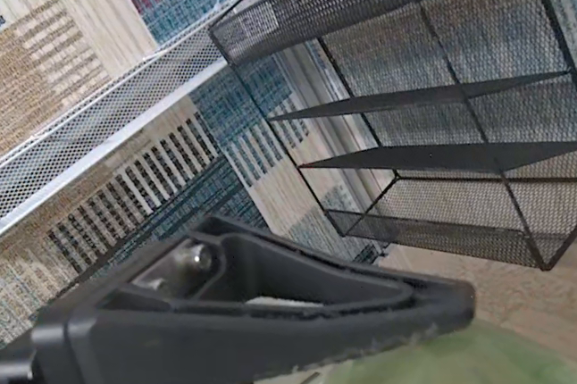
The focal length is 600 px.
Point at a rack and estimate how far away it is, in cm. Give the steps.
Position in the image: (397, 48)
Endpoints: (300, 173), (560, 30)
Size in pixels = √((560 − 300)² + (173 − 30)²) = 297 px
Real size ≈ 31.9 cm
Distance from the camera = focal length × real size / size in pixels = 600 × 31.9 / 297 = 64.4 cm
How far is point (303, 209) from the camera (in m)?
0.91
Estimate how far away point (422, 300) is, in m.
0.13
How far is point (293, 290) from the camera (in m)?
0.16
